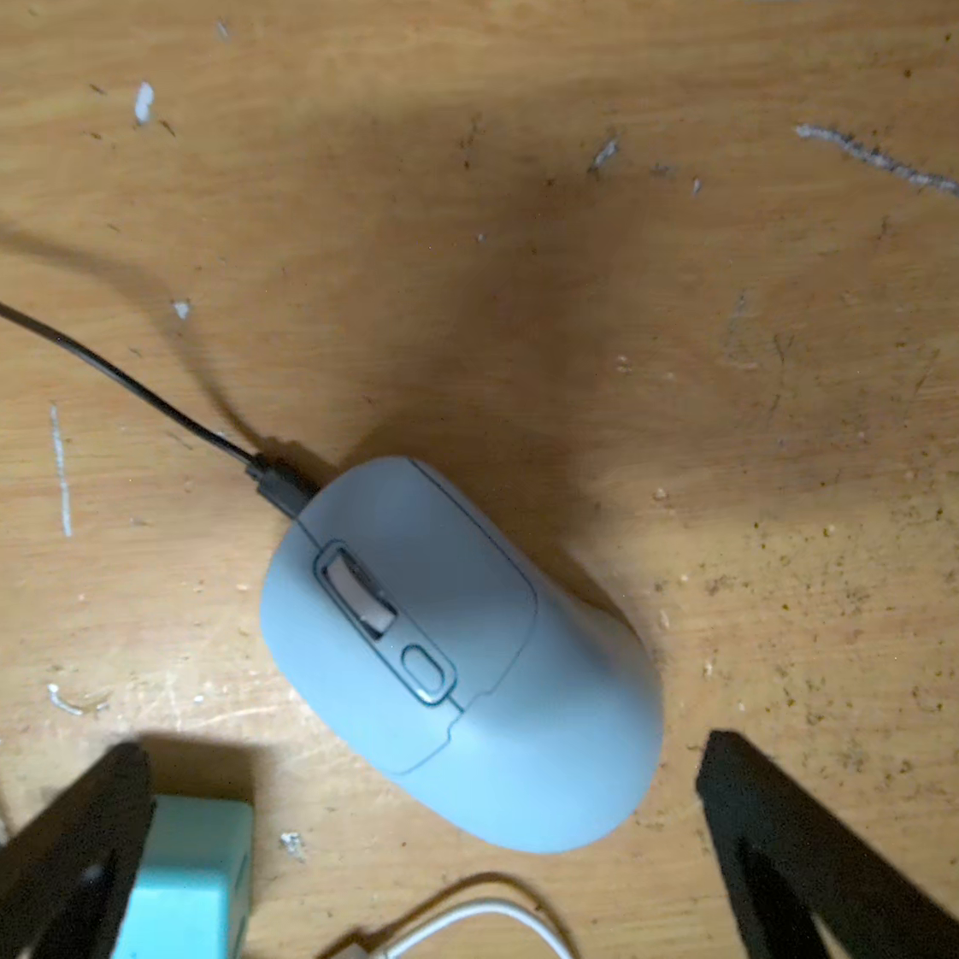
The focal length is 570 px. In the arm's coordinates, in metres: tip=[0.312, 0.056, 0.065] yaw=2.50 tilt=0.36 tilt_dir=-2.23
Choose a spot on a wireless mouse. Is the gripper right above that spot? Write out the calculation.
Wireless mouse: pixel (485, 686)
Where the gripper would land: (414, 688)
Offset right in the image ≈ 0.014 m
Offset up in the image ≈ 0.001 m
Image right, in the arm's axes = (cos(yaw), sin(yaw)) = (cos(2.50), sin(2.50)) = (-0.801, 0.598)
Image up, in the arm's axes = (-sin(yaw), cos(yaw)) = (-0.598, -0.801)
Move = offset right * image right + offset up * image up = 0.014 * (-0.801, 0.598) + 0.001 * (-0.598, -0.801) = (-0.012, 0.008) m
New position = tip + move = (0.312, 0.056) + (-0.012, 0.008) = (0.300, 0.064) m
Distance to move = sqrt((-0.012)^2 + 0.008^2) = 0.014 m
Lined up (within 0.02 m)? 0.014 < 0.02, so yes
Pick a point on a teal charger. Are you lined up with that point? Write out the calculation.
Teal charger: pixel (189, 900)
Where the gripper would land: (414, 688)
Offset right in the image ≈ -0.051 m
Offset up in the image ≈ -0.052 m
Image right, in the arm's axes = (cos(yaw), sin(yaw)) = (cos(2.50), sin(2.50)) = (-0.801, 0.598)
Image up, in the arm's axes = (-sin(yaw), cos(yaw)) = (-0.598, -0.801)
Move = offset right * image right + offset up * image up = -0.051 * (-0.801, 0.598) + (-0.052) * (-0.598, -0.801) = (0.072, 0.011) m
New position = tip + move = (0.312, 0.056) + (0.072, 0.011) = (0.384, 0.067) m
Distance to move = sqrt(0.072^2 + 0.011^2) = 0.073 m
Lined up (within 0.02 m)? 0.073 >= 0.02, so no
